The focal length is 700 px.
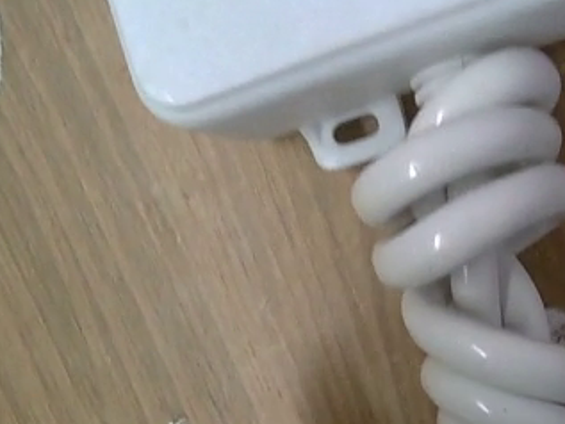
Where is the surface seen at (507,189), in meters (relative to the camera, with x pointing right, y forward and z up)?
(0.028, 0.084, 0.003)

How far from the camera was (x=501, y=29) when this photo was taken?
8.7cm

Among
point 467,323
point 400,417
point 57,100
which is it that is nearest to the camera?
point 467,323

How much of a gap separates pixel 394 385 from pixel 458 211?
0.145ft

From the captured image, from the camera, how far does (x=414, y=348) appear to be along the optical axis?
0.115 meters

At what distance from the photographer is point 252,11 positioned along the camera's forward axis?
9.2 cm

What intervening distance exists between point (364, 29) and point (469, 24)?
0.013 metres

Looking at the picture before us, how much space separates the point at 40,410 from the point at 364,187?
0.292ft

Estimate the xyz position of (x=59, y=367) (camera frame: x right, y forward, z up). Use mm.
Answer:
(-43, 142, -31)

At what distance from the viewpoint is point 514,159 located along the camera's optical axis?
0.284 ft

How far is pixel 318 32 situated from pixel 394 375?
59 mm

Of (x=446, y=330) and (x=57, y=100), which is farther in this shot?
(x=57, y=100)

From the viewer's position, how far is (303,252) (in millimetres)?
122

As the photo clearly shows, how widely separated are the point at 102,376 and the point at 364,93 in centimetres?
7.7

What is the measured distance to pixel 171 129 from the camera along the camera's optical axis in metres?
0.130

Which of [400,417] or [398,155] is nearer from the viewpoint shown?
[398,155]

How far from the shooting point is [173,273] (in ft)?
0.431

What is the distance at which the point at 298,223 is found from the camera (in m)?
0.122

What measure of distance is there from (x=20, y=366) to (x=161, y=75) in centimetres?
7.8

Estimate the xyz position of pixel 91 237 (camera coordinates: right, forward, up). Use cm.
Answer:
(-3.5, 13.7, -0.5)

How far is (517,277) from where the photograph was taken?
0.090m

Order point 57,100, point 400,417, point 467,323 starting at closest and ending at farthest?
point 467,323
point 400,417
point 57,100

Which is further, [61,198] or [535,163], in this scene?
[61,198]
